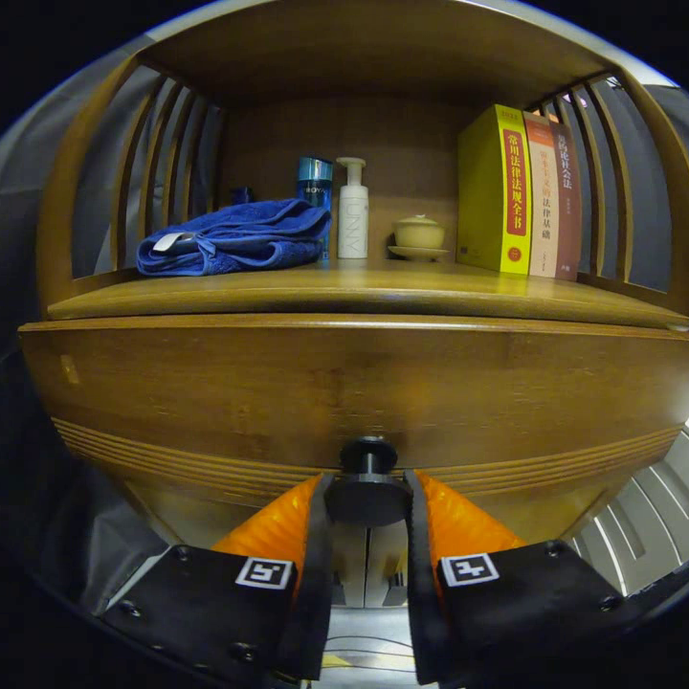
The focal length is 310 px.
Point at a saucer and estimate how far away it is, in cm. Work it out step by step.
Location: (418, 255)
Edge pixels: (392, 251), (441, 255)
Apparent size = sqrt((441 - 392)^2 + (255 - 251)^2) = 49 px
Real size: about 7.5 cm
Depth = focal length * real size / apparent size = 310 * 7.5 / 49 = 47.4 cm
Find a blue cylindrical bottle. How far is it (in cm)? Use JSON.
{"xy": [311, 166], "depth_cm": 38.8}
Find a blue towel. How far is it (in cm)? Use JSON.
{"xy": [260, 235], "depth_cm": 24.1}
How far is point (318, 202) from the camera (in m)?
0.419
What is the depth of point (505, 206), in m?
0.320
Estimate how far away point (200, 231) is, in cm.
25.8
